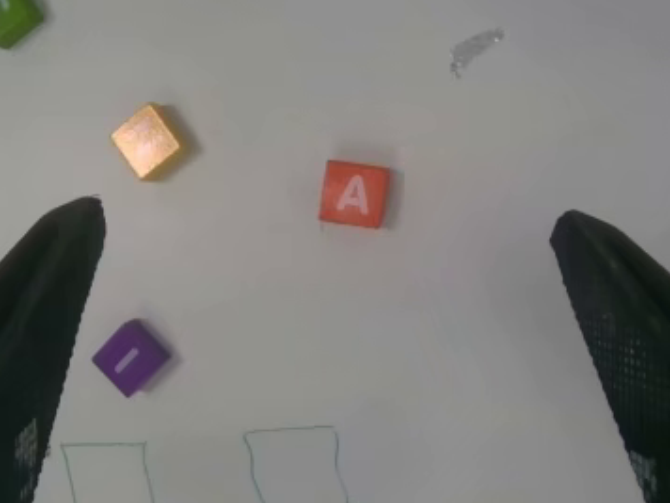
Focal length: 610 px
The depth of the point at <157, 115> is 30.4 centimeters.
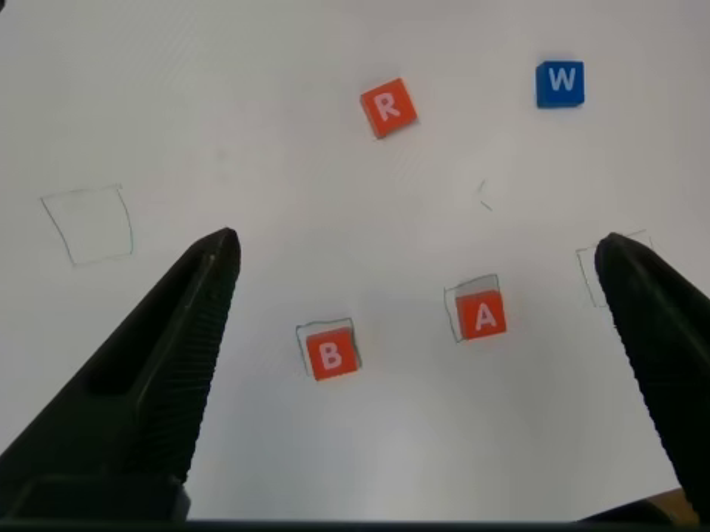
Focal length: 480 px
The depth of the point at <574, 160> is 34.9 centimeters.
